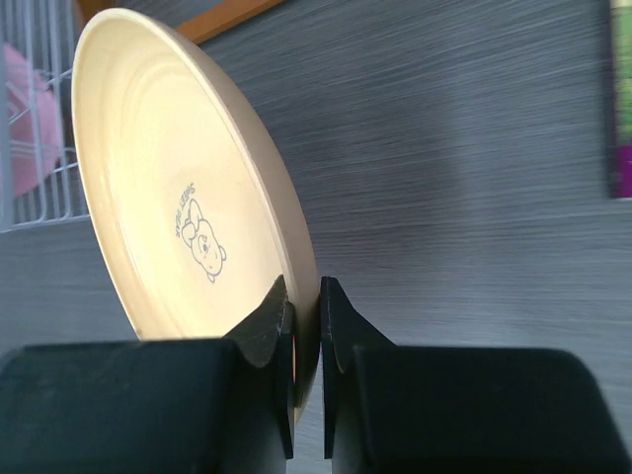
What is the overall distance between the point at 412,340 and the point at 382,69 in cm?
20.2

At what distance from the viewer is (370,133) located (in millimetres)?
294

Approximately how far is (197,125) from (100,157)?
0.089 m

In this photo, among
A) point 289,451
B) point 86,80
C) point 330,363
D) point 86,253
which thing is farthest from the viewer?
point 86,253

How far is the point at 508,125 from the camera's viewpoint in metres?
0.249

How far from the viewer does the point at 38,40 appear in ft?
1.675

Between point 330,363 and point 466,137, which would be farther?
point 466,137

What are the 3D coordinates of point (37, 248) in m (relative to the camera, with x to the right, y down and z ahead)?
(-0.393, 0.017, 0.536)

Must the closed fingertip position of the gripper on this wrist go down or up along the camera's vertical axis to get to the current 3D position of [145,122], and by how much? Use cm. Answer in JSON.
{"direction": "up", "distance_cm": 7.5}

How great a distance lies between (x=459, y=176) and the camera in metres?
0.264

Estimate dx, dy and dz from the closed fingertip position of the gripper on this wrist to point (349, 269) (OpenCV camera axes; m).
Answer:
(0.028, 0.008, 0.157)

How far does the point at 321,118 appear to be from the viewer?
31.4cm

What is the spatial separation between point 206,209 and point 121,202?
79 mm

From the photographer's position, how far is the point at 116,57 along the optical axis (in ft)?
0.562

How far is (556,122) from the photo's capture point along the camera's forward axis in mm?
236

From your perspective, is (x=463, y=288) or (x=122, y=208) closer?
(x=122, y=208)

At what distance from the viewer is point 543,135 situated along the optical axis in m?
0.239

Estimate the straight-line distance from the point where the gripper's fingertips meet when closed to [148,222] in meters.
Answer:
0.122

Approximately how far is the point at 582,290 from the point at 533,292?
26 millimetres

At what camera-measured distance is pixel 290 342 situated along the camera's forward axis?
0.298 ft

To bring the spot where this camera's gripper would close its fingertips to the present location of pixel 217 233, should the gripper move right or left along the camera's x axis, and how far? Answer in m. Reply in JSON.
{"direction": "left", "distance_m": 0.044}

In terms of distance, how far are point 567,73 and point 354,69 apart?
14.4 cm

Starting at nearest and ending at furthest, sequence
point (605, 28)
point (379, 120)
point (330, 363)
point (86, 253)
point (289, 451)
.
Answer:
point (330, 363)
point (289, 451)
point (605, 28)
point (379, 120)
point (86, 253)

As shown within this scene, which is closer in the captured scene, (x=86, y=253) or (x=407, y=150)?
(x=407, y=150)

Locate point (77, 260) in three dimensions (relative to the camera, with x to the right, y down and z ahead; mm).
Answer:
(-306, 30, 488)

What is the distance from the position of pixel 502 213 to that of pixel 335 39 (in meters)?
0.186

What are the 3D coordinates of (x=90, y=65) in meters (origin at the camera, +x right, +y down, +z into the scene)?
(-0.105, -0.079, 0.177)
